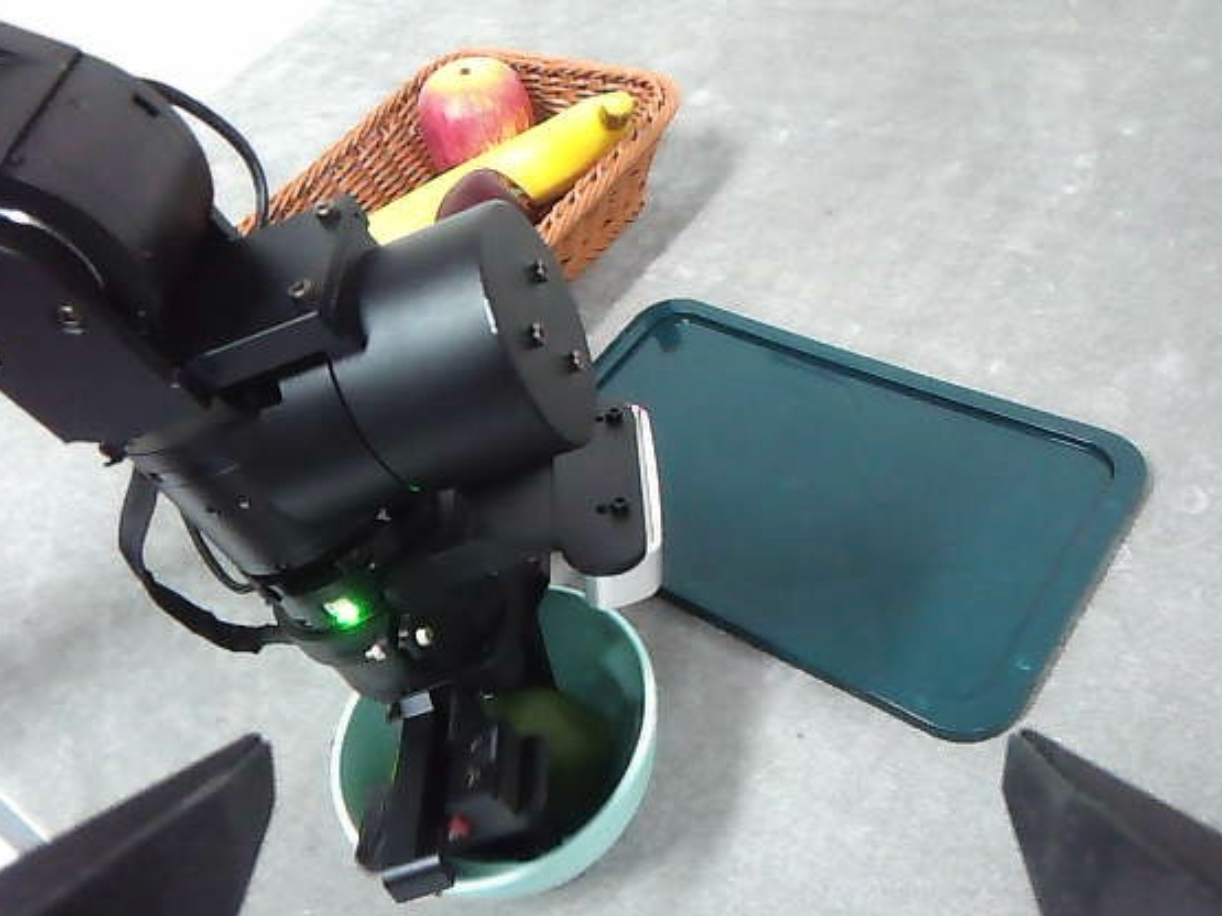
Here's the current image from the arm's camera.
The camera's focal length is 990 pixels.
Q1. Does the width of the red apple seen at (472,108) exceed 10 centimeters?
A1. No.

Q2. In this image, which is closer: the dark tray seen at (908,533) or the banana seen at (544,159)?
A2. dark tray

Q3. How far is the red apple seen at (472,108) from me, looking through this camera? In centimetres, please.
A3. 58.8

